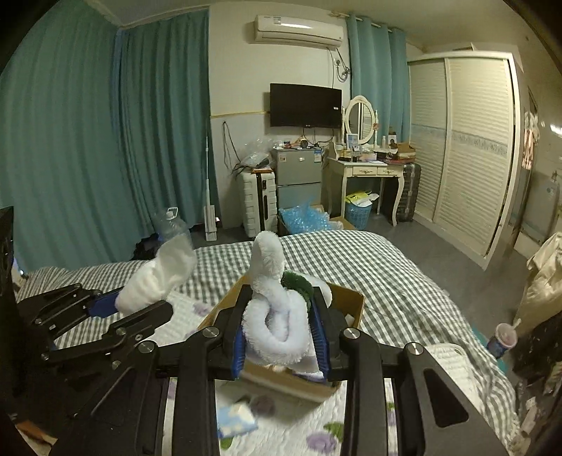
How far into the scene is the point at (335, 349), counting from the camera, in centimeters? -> That's 7.3 cm.
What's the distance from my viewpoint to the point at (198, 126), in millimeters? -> The camera is 1801 mm from the point at (198, 126).
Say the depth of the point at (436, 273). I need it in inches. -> Close to 56.2 in.
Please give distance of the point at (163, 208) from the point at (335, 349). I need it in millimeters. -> 2292 mm or so.
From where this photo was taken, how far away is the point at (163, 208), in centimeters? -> Looks like 198.8 cm.
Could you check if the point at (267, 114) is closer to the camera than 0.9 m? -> No
